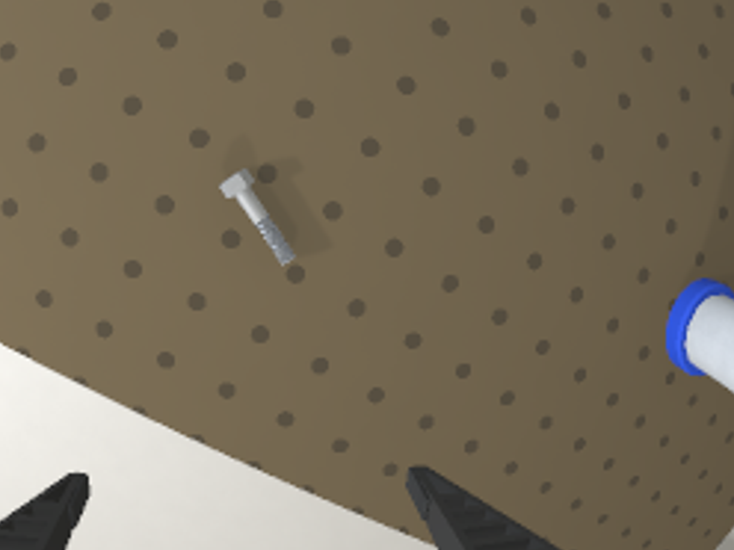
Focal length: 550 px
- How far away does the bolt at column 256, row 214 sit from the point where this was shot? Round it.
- around 14 inches
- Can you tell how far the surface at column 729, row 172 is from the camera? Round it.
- around 17 inches
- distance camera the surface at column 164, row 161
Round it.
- around 14 inches
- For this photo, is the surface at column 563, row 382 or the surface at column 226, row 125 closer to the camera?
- the surface at column 226, row 125
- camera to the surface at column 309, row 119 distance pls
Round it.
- around 14 inches
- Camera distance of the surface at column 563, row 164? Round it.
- around 16 inches
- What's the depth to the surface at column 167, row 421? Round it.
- around 15 inches
